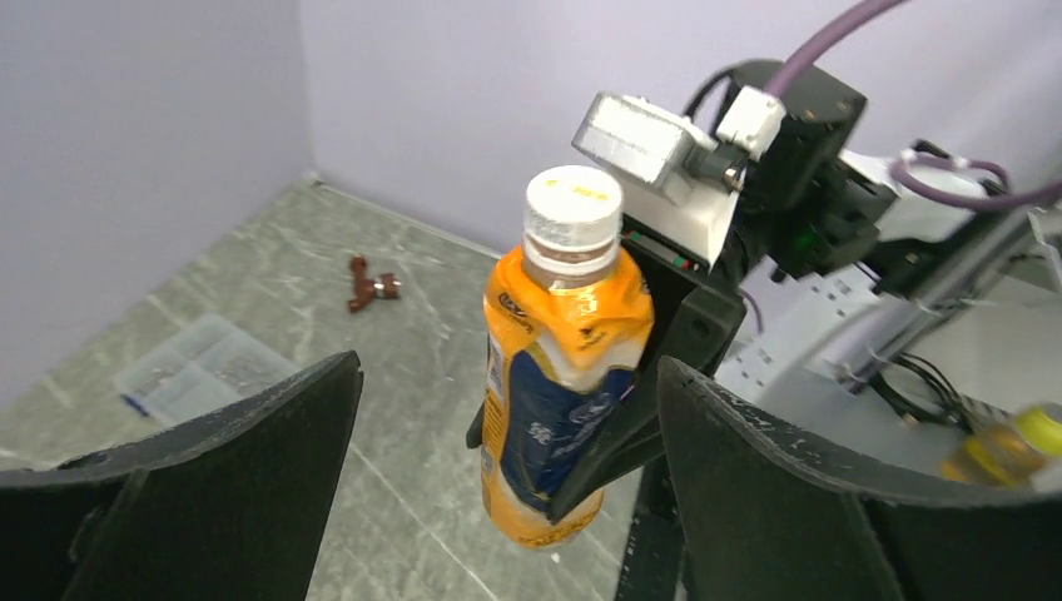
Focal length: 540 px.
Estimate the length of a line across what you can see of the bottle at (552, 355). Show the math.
True size ≈ 5.9 cm
Edge pixels: (489, 337), (634, 379)
Apparent size = sqrt((634 - 489)^2 + (379 - 337)^2) = 151 px
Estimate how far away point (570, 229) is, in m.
0.16
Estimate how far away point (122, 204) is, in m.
0.65
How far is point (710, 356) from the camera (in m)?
0.22
